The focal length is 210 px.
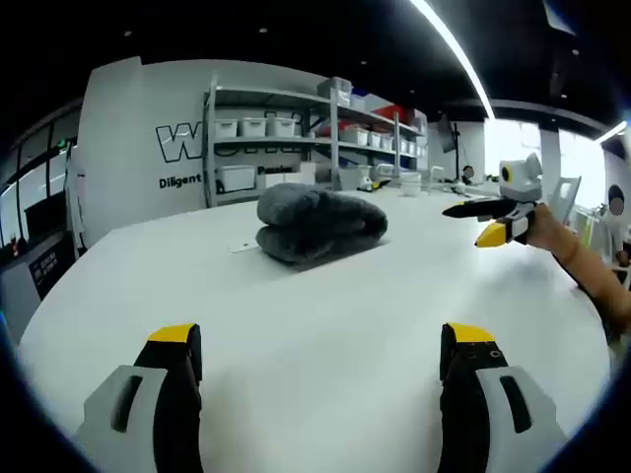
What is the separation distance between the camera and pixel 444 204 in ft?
2.682

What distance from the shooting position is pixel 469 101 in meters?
3.410

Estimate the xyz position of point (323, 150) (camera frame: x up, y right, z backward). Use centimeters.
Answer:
(133.1, 7.1, -306.3)

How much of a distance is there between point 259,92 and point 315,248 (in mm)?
2241

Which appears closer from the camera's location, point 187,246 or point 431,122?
point 187,246

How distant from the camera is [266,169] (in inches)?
104.77

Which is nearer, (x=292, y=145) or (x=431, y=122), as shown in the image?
(x=292, y=145)

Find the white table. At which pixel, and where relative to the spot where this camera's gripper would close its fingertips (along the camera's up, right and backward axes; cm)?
(325, 305), offset (-1.9, 0.9, -7.7)

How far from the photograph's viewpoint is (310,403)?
9.8cm

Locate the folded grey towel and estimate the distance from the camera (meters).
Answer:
(317,225), 0.289 meters

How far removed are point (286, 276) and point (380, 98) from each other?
16.024ft

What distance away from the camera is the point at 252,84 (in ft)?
7.233

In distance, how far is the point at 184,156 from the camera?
1944 mm

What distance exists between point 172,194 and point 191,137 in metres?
0.714

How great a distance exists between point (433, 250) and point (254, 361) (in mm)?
320

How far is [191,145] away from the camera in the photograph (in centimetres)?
196.5

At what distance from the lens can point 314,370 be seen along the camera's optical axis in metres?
0.125

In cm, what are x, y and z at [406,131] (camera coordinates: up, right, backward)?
(220.3, 184.3, -374.4)

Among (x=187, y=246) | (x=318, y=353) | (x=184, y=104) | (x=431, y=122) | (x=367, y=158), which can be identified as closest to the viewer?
(x=318, y=353)
